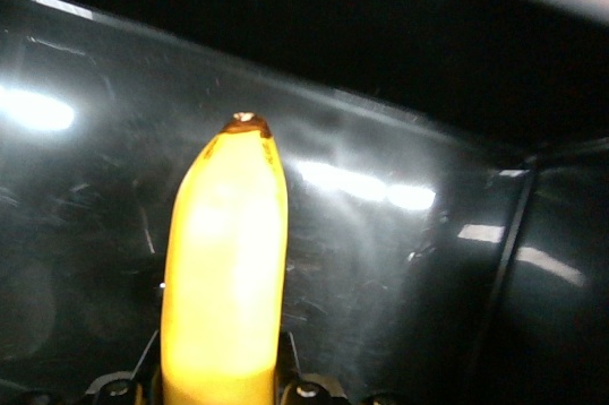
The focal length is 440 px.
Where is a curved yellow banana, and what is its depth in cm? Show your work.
Pixel: (228, 241)
Endpoints: (166, 290), (281, 298)
Span in the image = √((281 − 166)² + (298 − 290)²) = 115 px
Actual span ≈ 3.4 cm
Depth = focal length × actual span / span in the image = 440 × 3.4 / 115 = 13.0 cm
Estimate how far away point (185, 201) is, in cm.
13.0
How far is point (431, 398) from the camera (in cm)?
20.9
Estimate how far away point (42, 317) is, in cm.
19.3
